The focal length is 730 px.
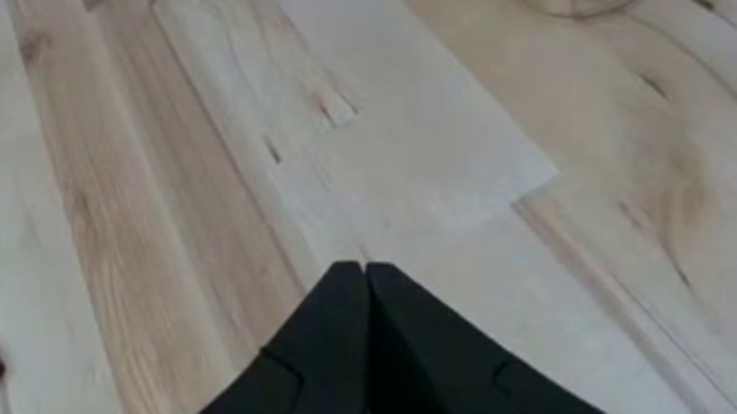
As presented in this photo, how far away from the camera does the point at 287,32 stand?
32.9 cm

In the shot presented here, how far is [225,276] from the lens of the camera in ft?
0.90

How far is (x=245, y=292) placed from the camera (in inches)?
10.55

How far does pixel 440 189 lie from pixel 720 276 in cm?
9.1

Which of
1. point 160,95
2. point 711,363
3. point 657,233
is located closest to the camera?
point 711,363

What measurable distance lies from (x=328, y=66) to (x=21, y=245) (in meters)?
0.16

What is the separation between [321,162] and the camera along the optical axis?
0.29m

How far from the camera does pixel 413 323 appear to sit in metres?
0.08

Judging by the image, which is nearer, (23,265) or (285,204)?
(285,204)

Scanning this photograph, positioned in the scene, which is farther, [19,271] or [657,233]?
[19,271]

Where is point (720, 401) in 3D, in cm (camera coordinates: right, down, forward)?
(9.5, 5.3, 21.0)

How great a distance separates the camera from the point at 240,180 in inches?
11.58

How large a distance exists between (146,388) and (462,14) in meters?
0.19

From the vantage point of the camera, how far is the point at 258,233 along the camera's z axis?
27.9 cm

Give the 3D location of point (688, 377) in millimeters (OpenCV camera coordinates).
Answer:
(88, 47, 215)

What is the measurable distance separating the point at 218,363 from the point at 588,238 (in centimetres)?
13.2

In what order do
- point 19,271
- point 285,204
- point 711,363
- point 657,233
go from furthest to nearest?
point 19,271 → point 285,204 → point 657,233 → point 711,363

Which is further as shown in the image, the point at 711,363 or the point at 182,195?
the point at 182,195

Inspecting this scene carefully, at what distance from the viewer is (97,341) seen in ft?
0.90

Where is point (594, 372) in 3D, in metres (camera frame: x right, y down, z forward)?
(0.065, 0.048, 0.222)

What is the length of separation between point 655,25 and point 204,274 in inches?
7.52

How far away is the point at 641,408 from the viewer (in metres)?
0.21
